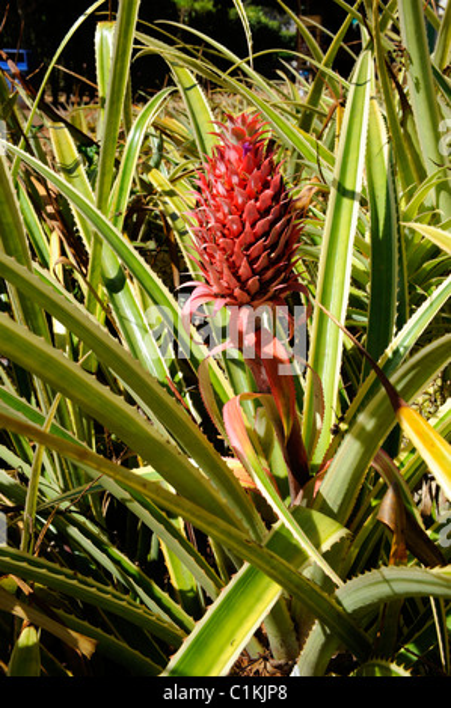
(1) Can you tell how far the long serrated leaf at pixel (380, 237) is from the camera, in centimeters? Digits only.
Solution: 84.1
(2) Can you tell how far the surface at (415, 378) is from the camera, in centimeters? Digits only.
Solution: 67.4
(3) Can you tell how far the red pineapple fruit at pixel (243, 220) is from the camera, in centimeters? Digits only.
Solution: 69.1
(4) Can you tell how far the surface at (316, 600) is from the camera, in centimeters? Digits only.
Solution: 66.7
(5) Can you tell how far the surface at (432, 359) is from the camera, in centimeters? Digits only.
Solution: 65.5
